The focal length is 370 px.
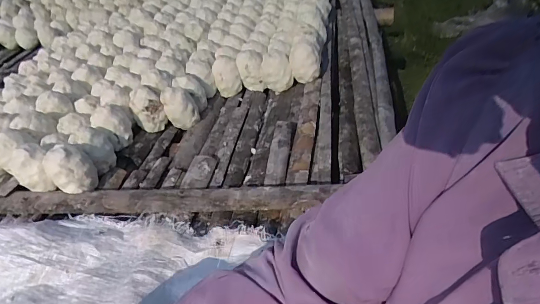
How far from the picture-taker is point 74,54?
1.08 meters

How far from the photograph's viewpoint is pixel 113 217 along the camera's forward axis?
682mm

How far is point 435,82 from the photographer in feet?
0.72

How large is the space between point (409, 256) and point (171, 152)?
0.72 metres

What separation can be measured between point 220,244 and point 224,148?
26.8 centimetres

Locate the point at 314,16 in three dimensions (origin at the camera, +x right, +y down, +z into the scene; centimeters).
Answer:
(13.8, -41.6, 113.3)

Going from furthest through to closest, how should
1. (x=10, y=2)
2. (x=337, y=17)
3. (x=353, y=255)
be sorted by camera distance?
1. (x=10, y=2)
2. (x=337, y=17)
3. (x=353, y=255)

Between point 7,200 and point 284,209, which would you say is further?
point 7,200

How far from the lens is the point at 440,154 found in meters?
0.22

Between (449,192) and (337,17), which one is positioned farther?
(337,17)

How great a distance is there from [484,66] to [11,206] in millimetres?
839

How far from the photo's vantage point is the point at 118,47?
110.1 centimetres

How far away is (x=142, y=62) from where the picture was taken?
1.00 metres

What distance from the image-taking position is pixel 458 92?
0.696 ft

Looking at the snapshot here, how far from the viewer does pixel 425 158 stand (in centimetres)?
22.6

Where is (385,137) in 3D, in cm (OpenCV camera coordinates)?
(25.1, -3.1, 80.2)

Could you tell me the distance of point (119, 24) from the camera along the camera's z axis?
1.21 metres

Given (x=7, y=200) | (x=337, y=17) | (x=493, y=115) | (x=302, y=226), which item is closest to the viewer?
(x=493, y=115)

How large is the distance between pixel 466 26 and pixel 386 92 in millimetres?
1648

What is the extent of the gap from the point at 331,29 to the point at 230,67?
0.41 meters

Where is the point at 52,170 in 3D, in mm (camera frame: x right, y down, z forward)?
(-418, 36, 707)

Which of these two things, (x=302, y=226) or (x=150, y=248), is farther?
(x=150, y=248)

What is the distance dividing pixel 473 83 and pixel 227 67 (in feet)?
2.78
